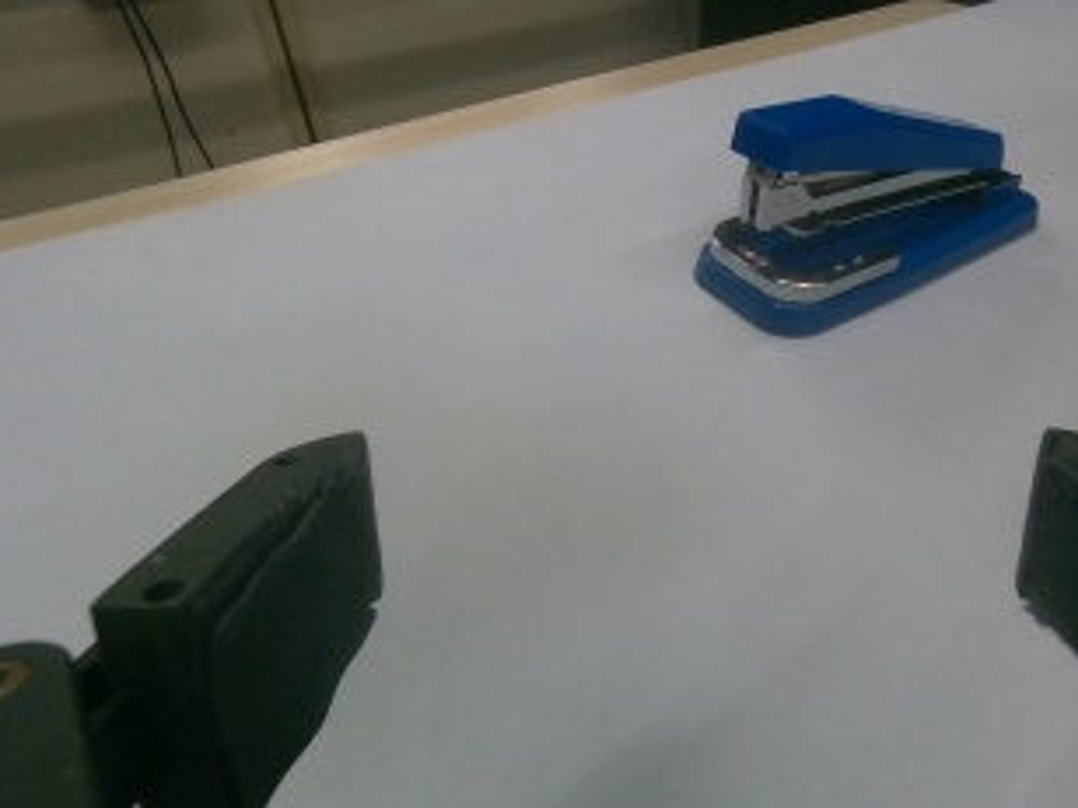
The stapler at pixel x=883, y=197: how long (cm)?
10.9
What would you say the width of the stapler at pixel x=883, y=197 is (cm)?
7.1
